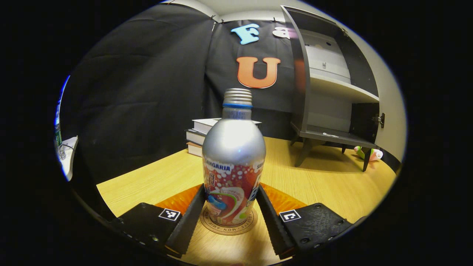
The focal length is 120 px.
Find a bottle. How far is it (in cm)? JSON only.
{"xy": [234, 146], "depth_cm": 8.6}
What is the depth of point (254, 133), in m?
0.095
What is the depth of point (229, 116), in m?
0.096
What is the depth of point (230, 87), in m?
0.732
